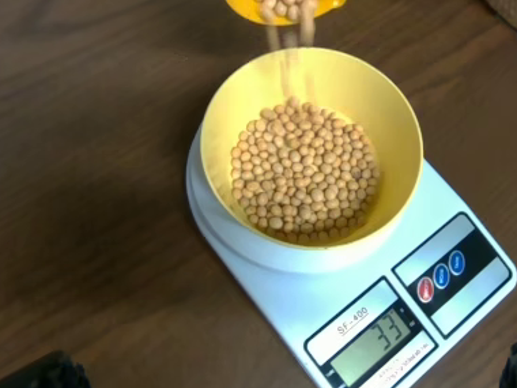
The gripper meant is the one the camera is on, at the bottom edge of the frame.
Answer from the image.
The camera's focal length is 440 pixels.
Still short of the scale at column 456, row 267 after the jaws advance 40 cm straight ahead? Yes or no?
No
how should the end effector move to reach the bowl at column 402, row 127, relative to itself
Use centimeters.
Right: 6.2 cm, up: 0.8 cm, forward: 18.3 cm
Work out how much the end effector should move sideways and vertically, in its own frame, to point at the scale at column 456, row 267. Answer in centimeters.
Right: 10.6 cm, down: 8.3 cm
